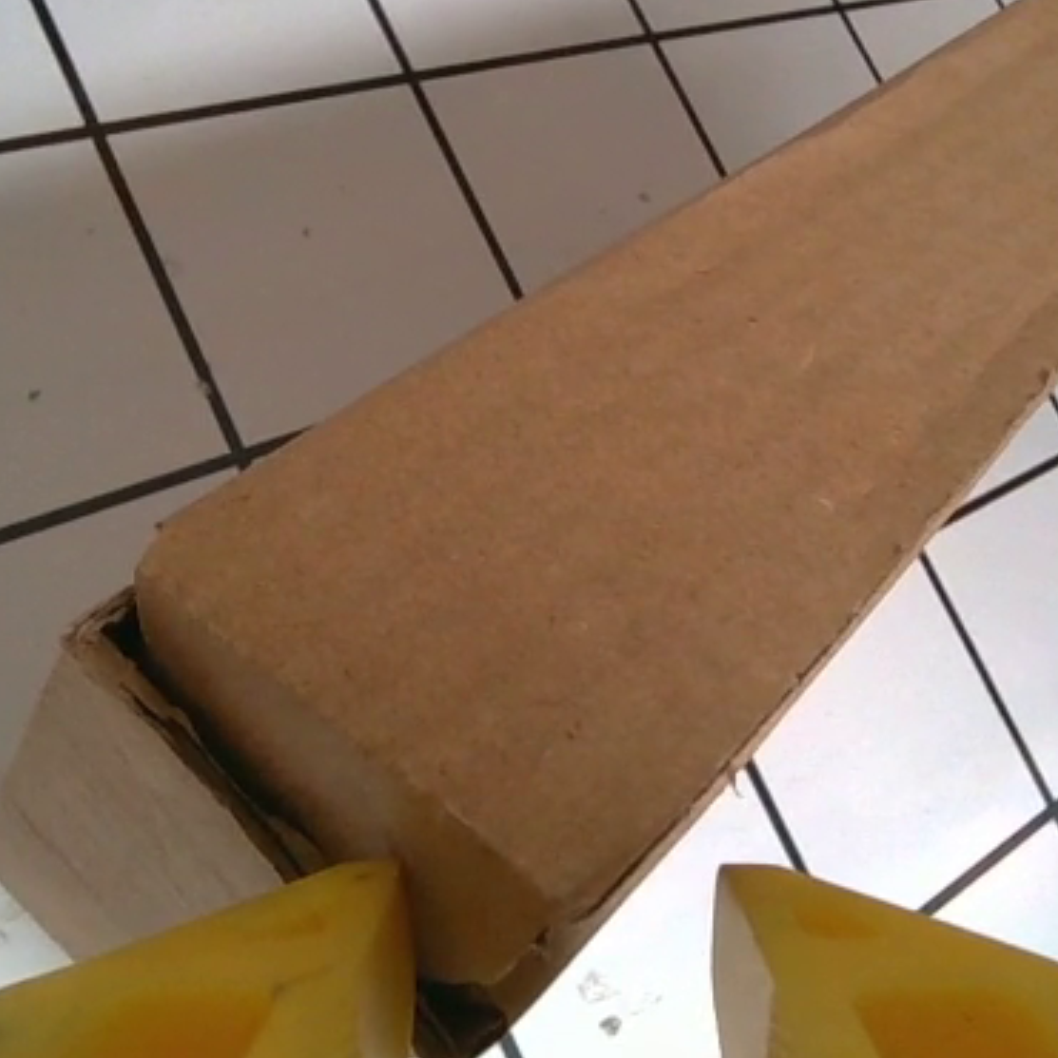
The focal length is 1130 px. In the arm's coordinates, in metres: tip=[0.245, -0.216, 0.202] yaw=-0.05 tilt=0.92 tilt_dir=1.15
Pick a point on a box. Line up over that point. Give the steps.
Box: at (491, 625)
Going straight down, the gripper lands at: (564, 916)
Offset right in the image: about -0.006 m
Offset up in the image: about 0.025 m
Image right, in the arm's axes = (cos(yaw), sin(yaw)) = (cos(-0.05), sin(-0.05)) = (0.999, -0.050)
Image up, in the arm's axes = (-sin(yaw), cos(yaw)) = (0.050, 0.999)
Move = offset right * image right + offset up * image up = -0.006 * (0.999, -0.050) + 0.025 * (0.050, 0.999) = (-0.005, 0.025) m
New position = tip + move = (0.245, -0.216) + (-0.005, 0.025) = (0.240, -0.191) m
Length of the move = sqrt((-0.005)^2 + 0.025^2) = 0.025 m
Lined up before the move (within 0.02 m)? 0.025 >= 0.02, so no
